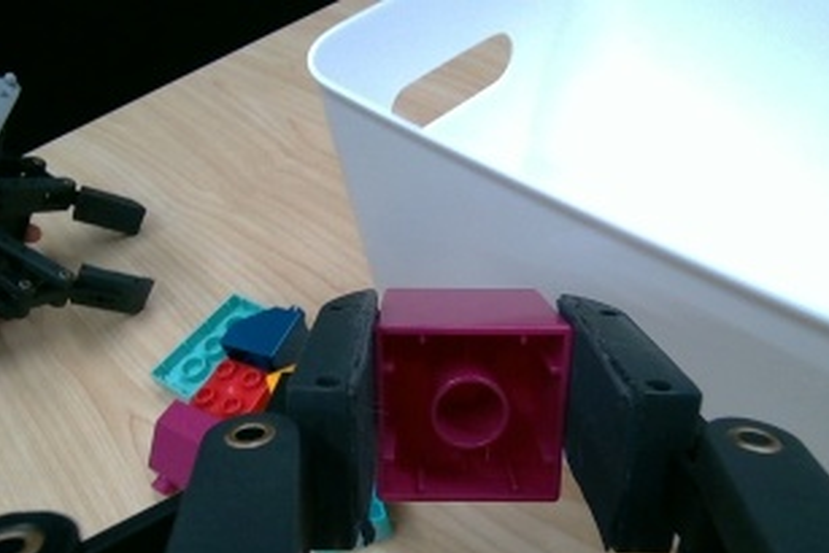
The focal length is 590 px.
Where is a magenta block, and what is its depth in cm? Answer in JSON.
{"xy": [184, 424], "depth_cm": 25.3}
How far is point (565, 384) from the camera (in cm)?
9.6
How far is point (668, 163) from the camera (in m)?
0.316
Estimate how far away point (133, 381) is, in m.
0.315
